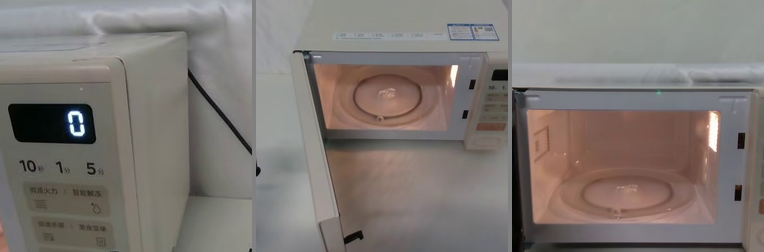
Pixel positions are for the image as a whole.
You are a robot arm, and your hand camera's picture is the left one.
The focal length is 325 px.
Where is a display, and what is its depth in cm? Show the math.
Location: (52, 122)
Edge pixels: (52, 103), (52, 143)
Size in the image = 143 - 103 = 40 px
True size: about 2.4 cm
Depth = focal length * true size / size in the image = 325 * 2.4 / 40 = 19.5 cm
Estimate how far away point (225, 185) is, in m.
0.514
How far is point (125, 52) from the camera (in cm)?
19.8
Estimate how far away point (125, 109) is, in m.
0.183
